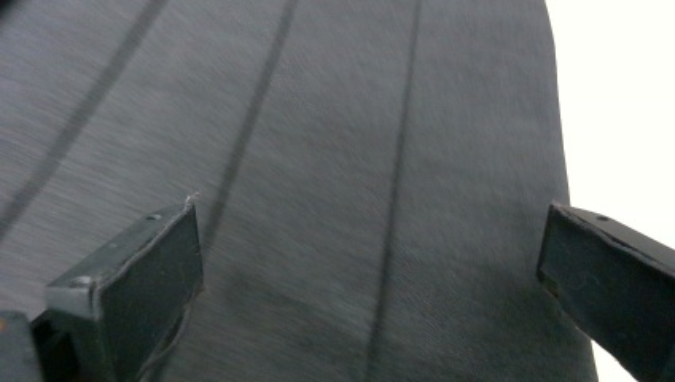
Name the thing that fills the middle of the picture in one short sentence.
It is a dark grey piece of cloth with darker lines running along it.

what is distance of the surface at column 505, row 222 to the camera
A rough figure will do.
About 10 cm

please estimate depth for the cloth at pixel column 317, row 159
A rough figure will do.
About 12 cm

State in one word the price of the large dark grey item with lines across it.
Unknown

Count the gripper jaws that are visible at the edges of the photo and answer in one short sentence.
There are two gripper jaws visible.

Checking: how far is the cloth at pixel column 317, row 159 from the surface at column 81, row 207? A rough figure will do.
About 7 cm

